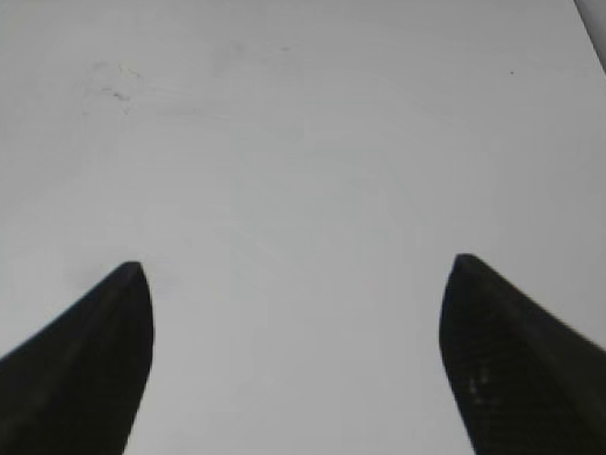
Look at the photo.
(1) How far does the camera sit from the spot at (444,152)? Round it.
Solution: About 42 cm from the camera.
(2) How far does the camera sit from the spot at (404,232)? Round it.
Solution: About 37 cm from the camera.
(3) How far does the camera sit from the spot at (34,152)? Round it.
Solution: About 39 cm from the camera.
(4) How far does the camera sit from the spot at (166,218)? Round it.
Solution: About 37 cm from the camera.
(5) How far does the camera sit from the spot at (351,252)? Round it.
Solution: About 36 cm from the camera.
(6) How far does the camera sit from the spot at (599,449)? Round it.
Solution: About 7 cm from the camera.
